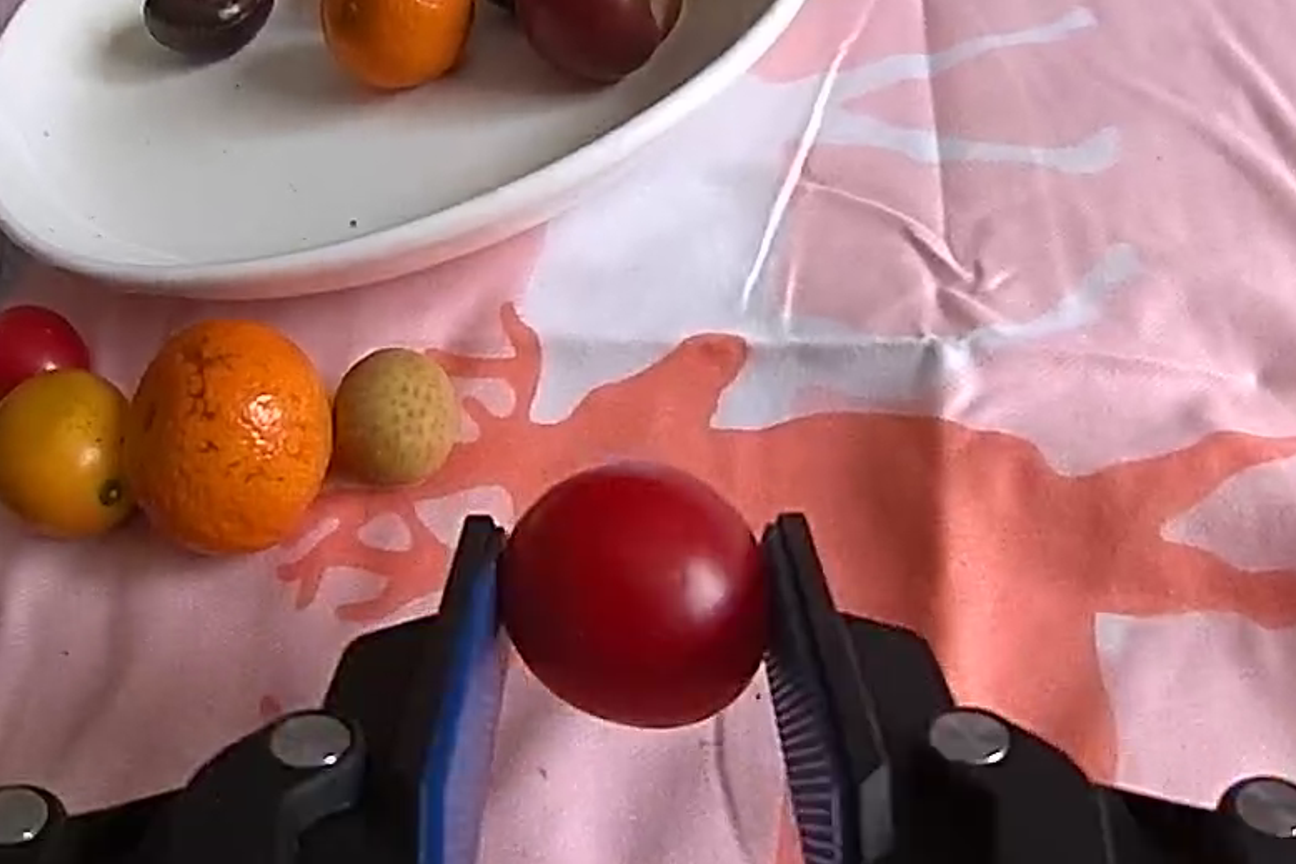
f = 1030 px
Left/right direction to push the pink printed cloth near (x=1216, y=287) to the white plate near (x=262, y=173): left.
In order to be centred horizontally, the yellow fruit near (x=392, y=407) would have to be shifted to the right.
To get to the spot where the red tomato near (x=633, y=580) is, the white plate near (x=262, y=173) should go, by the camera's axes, 4 in to the right, 2 in down and 6 in back.
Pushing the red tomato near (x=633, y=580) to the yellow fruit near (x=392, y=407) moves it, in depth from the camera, farther
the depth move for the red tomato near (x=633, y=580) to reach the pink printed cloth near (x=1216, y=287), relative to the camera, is farther
